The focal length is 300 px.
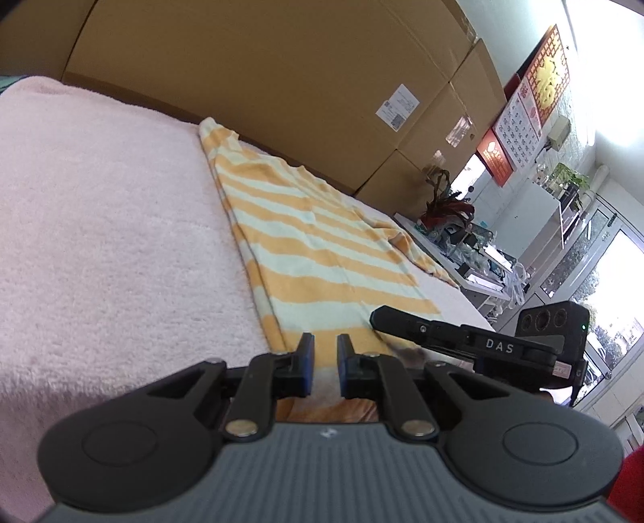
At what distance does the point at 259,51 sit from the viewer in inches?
14.86

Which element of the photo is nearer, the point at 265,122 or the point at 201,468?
the point at 201,468

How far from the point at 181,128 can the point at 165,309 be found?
1.128 feet

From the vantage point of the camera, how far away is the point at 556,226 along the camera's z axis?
1.18 meters

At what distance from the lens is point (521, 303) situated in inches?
40.69

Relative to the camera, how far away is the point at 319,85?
0.47m

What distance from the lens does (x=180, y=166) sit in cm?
27.4

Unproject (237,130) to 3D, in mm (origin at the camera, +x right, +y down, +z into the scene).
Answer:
(-165, -242, 472)

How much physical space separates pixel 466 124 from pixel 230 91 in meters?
0.62

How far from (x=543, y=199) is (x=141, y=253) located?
4.638ft

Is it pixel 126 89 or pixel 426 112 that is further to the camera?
pixel 426 112

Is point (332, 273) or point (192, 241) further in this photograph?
point (332, 273)

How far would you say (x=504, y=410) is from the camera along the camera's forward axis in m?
0.06

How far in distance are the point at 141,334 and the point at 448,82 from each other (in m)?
0.74

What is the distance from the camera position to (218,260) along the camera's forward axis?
0.20 metres

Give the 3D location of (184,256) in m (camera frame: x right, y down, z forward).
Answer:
(-0.097, -0.008, 0.181)

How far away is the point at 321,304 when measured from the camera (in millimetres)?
218

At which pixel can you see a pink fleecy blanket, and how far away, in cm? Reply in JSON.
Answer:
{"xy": [100, 221], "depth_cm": 14.9}
